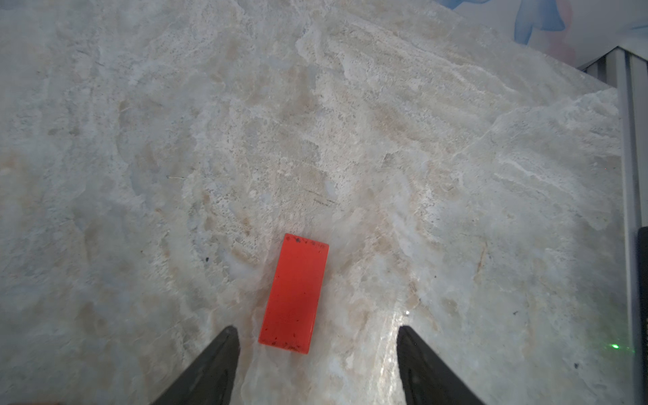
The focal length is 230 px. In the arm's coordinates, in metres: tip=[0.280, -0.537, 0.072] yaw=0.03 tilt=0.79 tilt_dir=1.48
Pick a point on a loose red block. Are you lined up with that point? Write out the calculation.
Loose red block: at (294, 294)
Spot straight below the gripper: (311, 319)
Gap right in the image ≈ -0.011 m
Gap up in the image ≈ 0.013 m
Image right, in the arm's axes = (cos(yaw), sin(yaw)) = (cos(0.03), sin(0.03)) = (1.000, 0.030)
Image up, in the arm's axes = (-sin(yaw), cos(yaw)) = (-0.030, 1.000)
Move = gap right × image right + gap up × image up = -0.011 × (1.000, 0.030) + 0.013 × (-0.030, 1.000) = (-0.011, 0.013) m
Target = tip + move = (0.280, -0.537) + (-0.011, 0.013) = (0.269, -0.524) m
Length of the move = √((-0.011)² + 0.013²) = 0.017 m
Lined up (within 0.02 m)? 0.017 < 0.02, so yes
